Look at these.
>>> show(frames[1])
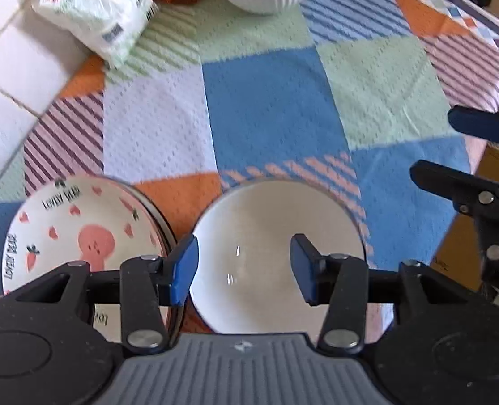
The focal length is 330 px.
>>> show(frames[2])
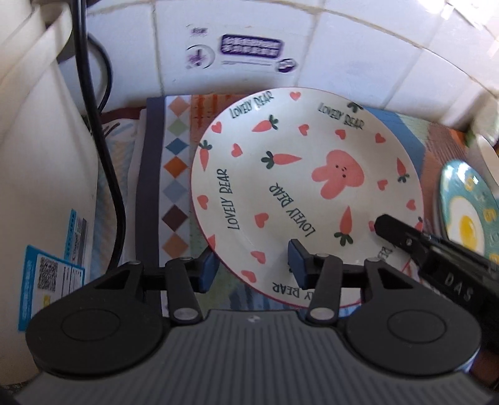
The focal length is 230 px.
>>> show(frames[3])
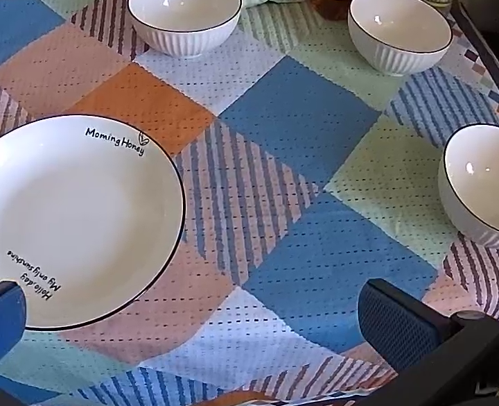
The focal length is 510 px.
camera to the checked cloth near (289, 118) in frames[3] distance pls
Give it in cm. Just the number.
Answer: 47.0
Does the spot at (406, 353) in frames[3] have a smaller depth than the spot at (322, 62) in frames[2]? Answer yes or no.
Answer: yes
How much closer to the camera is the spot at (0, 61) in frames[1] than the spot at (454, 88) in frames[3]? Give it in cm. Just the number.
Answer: 24.1
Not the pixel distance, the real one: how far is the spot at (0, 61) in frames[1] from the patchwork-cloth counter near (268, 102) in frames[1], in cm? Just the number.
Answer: 30.7
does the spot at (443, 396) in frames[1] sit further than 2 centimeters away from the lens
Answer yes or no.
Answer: yes
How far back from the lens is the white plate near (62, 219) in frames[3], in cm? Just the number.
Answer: 38.6
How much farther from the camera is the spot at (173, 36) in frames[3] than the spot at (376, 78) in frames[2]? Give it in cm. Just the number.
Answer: 20.2
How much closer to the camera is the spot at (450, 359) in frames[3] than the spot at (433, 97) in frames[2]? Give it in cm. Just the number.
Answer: 18.1
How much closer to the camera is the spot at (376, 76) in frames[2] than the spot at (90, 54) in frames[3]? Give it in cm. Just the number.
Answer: 25.2
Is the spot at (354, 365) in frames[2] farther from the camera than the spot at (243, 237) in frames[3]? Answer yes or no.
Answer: no
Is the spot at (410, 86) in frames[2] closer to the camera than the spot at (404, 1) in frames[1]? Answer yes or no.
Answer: yes
